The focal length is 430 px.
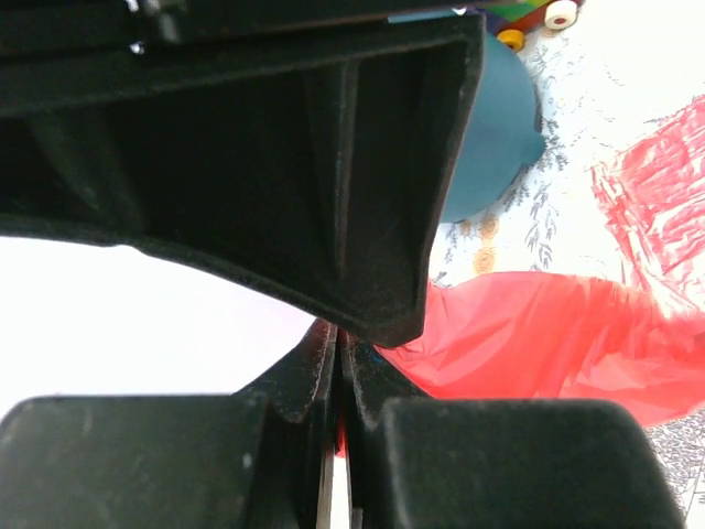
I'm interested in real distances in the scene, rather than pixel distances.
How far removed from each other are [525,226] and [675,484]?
241 mm

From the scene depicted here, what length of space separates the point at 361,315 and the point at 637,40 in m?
0.405

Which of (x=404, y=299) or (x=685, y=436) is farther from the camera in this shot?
(x=685, y=436)

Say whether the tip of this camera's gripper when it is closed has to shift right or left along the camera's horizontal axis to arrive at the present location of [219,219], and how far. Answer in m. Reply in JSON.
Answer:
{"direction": "left", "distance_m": 0.020}

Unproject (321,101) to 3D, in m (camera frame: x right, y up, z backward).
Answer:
(-0.004, 0.027, -0.070)

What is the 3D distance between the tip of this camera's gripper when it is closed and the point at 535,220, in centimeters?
34.2

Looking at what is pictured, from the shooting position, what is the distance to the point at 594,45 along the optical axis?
1.287 feet

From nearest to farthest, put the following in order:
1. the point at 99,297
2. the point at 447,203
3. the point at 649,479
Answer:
the point at 649,479 < the point at 447,203 < the point at 99,297

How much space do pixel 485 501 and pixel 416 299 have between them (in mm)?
81

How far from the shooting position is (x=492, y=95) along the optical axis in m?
0.385

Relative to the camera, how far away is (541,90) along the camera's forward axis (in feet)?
1.447

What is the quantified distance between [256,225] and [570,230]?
1.253 feet

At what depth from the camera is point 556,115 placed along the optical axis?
41.9cm

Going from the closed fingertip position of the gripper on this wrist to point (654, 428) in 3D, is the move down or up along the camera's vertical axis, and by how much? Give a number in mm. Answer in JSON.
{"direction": "down", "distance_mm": 96}

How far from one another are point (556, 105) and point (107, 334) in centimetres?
55.2

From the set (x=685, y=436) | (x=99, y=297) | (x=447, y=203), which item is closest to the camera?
(x=685, y=436)

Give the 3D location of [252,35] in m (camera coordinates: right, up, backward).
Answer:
(-0.011, 0.029, -0.053)

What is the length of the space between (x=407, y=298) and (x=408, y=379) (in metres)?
0.026

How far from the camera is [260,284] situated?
8.2 centimetres

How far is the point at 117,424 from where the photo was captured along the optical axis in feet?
0.105

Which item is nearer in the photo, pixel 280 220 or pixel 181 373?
pixel 280 220

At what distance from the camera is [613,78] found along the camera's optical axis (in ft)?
1.220

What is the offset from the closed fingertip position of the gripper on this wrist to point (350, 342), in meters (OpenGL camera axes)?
(0.003, -0.001, 0.040)

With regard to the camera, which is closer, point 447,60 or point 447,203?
point 447,60

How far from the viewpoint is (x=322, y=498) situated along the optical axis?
0.069 m

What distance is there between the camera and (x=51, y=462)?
0.099ft

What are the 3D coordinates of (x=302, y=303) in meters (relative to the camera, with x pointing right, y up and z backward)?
(-0.009, -0.007, -0.091)
